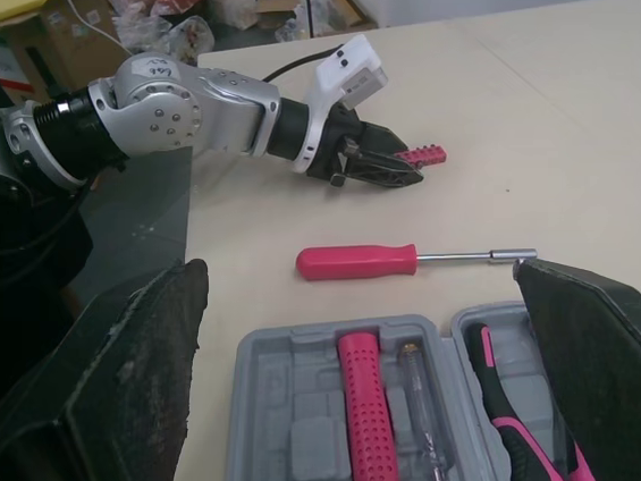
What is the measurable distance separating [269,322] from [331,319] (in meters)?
0.041

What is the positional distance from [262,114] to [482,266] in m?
0.199

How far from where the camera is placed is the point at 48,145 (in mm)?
304

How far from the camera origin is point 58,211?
351 millimetres

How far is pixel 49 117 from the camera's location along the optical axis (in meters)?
0.302

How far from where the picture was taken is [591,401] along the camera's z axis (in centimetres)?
7.3

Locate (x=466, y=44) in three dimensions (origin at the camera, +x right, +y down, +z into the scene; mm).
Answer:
(197, -263, 588)

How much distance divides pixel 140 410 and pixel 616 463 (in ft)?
0.237

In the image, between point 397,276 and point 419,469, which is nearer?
point 419,469

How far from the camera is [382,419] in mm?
229

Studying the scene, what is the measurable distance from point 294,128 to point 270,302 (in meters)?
0.137

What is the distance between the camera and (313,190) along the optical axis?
15.50 inches

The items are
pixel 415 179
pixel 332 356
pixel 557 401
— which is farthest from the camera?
pixel 415 179

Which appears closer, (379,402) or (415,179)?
(379,402)

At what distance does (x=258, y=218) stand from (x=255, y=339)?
13.0cm

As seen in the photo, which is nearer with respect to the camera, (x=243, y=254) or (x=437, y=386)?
(x=437, y=386)

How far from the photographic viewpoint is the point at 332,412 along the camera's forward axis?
24.0 cm

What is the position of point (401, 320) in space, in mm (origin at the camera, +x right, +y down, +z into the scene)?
(48, 48, 267)

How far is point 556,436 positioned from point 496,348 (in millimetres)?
53

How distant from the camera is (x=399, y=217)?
35.7 cm

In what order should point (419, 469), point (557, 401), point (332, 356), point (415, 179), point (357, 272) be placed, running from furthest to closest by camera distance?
point (415, 179)
point (357, 272)
point (332, 356)
point (419, 469)
point (557, 401)

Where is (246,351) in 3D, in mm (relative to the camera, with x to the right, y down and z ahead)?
(-44, 65, 265)

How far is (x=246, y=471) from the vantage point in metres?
0.222
